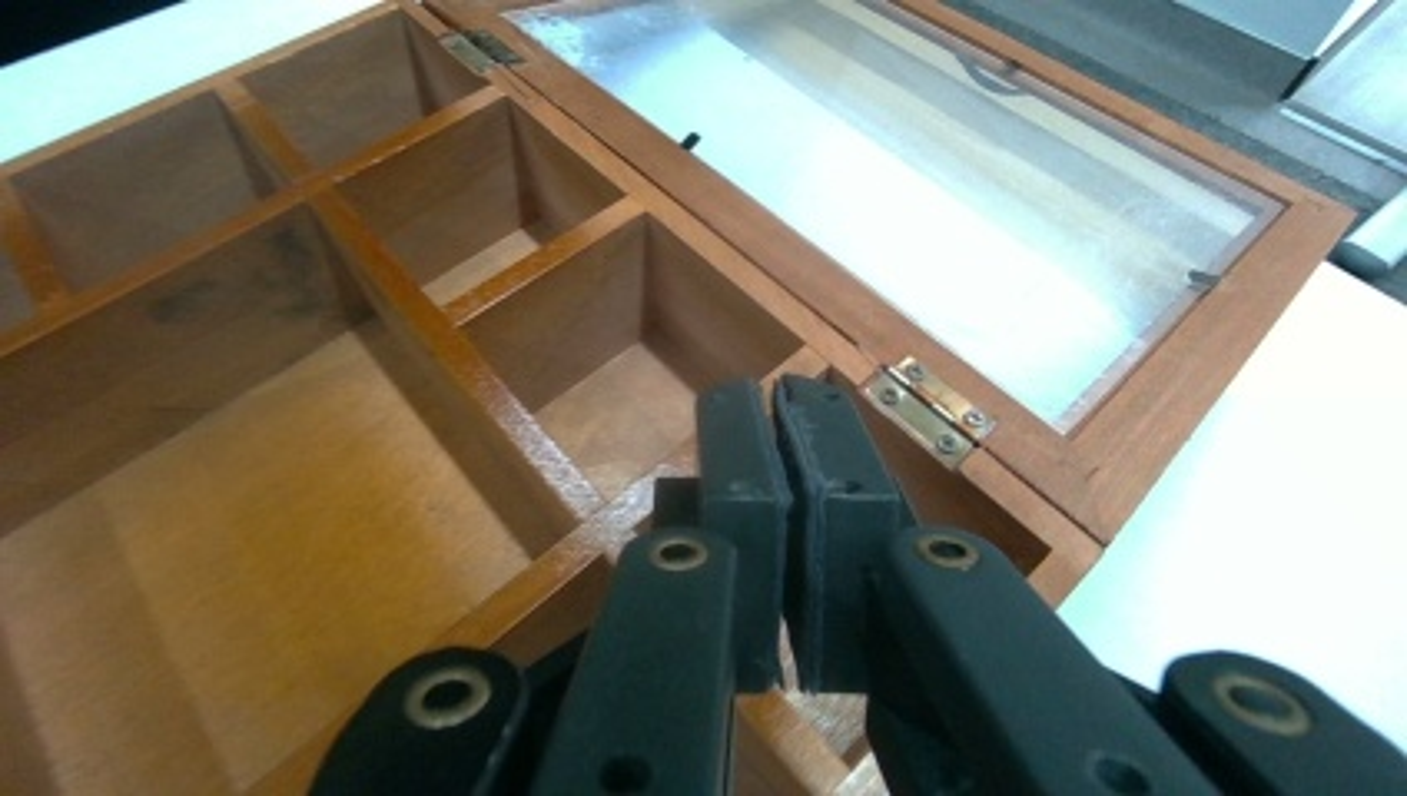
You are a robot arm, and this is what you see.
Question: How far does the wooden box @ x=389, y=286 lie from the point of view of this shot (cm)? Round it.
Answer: Approx. 17 centimeters

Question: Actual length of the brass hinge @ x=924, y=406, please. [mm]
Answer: Approx. 24 millimeters

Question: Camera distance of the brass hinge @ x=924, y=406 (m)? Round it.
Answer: Approx. 0.15 meters

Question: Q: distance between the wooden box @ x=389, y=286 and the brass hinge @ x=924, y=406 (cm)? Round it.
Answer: Approx. 12 centimeters

